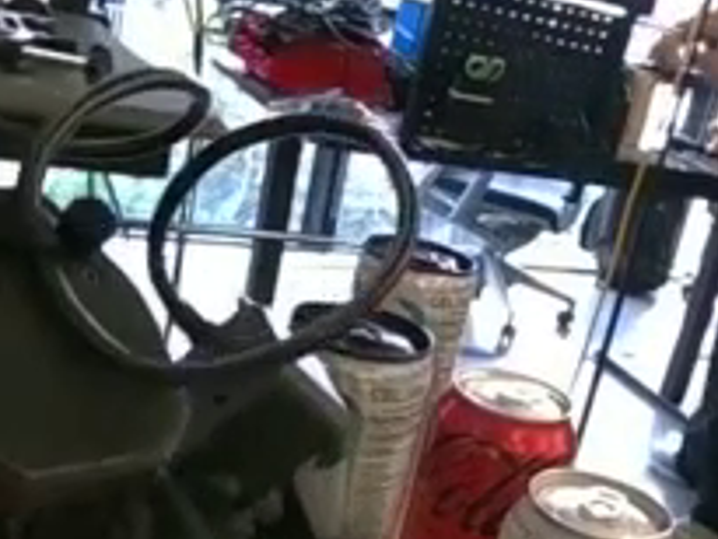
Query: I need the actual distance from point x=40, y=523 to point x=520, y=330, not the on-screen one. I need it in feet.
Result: 10.6 ft
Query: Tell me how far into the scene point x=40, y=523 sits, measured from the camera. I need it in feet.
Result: 1.0 ft
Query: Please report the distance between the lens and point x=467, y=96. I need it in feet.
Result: 7.7 ft
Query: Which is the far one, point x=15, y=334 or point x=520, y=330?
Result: point x=520, y=330
